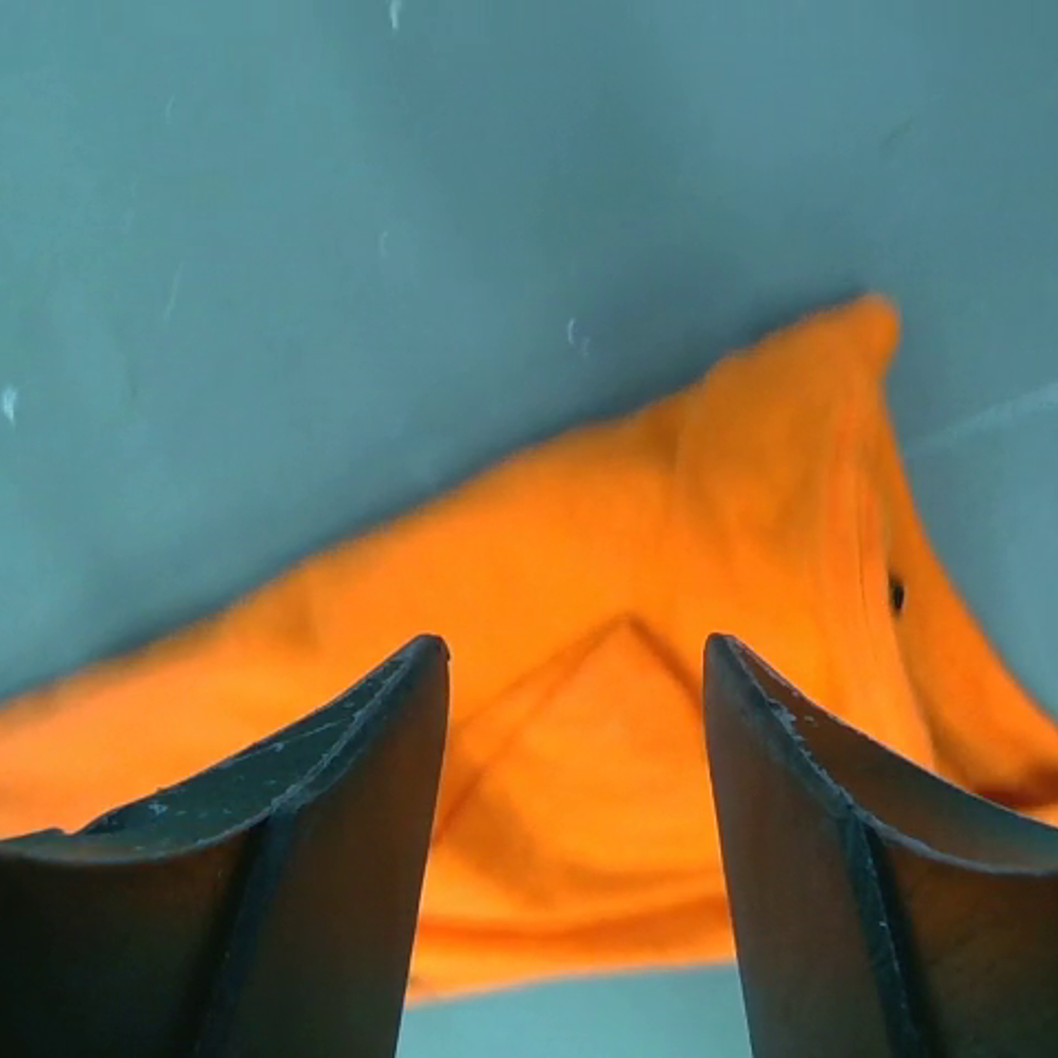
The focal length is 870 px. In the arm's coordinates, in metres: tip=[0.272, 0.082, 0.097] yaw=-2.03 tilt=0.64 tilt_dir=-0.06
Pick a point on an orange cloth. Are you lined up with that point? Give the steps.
Orange cloth: pixel (743, 508)
Where the gripper would land if lowered straight down: (645, 556)
Gap right in the picture ≈ 0.023 m
Gap up in the picture ≈ 0.017 m
Picture right, in the arm's axes = (cos(yaw), sin(yaw)) = (cos(-2.03), sin(-2.03)) = (-0.443, -0.896)
Picture up, in the arm's axes = (-sin(yaw), cos(yaw)) = (0.896, -0.443)
Move = gap right × picture right + gap up × picture up = 0.023 × (-0.443, -0.896) + 0.017 × (0.896, -0.443) = (0.005, -0.028) m
New position = tip + move = (0.272, 0.082) + (0.005, -0.028) = (0.277, 0.054) m
Length of the move = √(0.005² + (-0.028)²) = 0.028 m
Lined up (within 0.02 m)? 0.028 ≥ 0.02, so no
